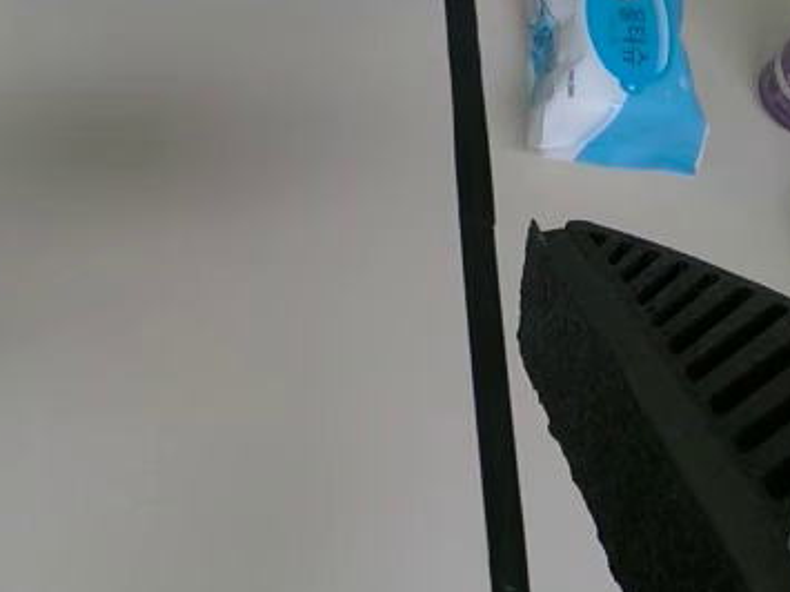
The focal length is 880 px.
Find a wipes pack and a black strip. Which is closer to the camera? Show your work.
Wipes pack: at (613, 94), depth ~ 44.7 cm
Black strip: at (466, 65), depth ~ 51.3 cm
Depths: 44.7 < 51.3
Answer: wipes pack
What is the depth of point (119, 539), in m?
0.40
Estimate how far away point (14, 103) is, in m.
0.49
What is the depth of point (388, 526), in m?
0.41
